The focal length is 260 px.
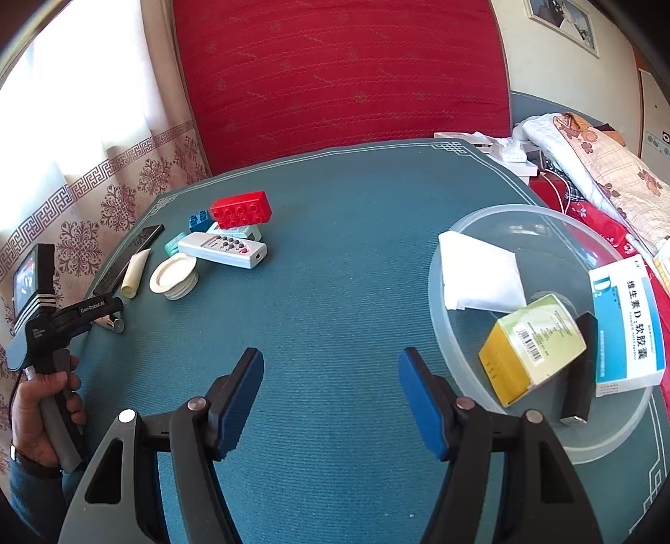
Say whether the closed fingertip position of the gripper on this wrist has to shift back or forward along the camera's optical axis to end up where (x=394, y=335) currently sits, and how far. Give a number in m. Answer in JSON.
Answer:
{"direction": "forward", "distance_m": 0.050}

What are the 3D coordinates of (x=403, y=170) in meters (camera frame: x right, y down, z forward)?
(0.117, -0.187, 0.371)

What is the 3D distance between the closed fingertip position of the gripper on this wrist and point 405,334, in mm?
72

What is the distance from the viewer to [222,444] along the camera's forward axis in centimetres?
6.2

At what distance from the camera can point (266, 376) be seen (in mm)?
173

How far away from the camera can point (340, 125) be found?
1.03m

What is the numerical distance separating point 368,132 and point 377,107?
13.9cm

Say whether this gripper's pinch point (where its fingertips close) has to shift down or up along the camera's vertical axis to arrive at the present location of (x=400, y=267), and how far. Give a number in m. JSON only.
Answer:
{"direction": "up", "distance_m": 0.054}

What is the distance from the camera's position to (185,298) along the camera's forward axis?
0.25m

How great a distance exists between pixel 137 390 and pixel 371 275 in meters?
0.24

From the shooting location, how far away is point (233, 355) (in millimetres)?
190

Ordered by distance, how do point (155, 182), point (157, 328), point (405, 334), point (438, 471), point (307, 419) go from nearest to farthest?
point (438, 471) < point (307, 419) < point (405, 334) < point (157, 328) < point (155, 182)

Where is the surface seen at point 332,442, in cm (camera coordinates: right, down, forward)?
(0.1, 9.3, 13.4)

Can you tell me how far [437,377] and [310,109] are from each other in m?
1.23

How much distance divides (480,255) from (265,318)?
0.570 feet

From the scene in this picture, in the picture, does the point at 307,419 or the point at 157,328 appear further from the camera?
the point at 157,328

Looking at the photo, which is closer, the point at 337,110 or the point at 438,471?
the point at 438,471

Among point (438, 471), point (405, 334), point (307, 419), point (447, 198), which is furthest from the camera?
point (447, 198)

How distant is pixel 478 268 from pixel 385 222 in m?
0.14

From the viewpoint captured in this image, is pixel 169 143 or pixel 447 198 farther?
pixel 169 143

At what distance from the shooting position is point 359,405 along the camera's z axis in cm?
14.8

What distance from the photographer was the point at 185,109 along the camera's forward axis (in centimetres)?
84.4

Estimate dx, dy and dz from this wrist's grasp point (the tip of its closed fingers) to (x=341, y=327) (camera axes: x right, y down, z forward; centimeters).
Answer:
(0.8, -0.6, 6.3)

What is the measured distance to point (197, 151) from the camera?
1.00m

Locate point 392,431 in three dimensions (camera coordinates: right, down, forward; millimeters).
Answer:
(37, 85, 132)

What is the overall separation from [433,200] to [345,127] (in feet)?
3.20

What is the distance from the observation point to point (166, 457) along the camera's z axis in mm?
130
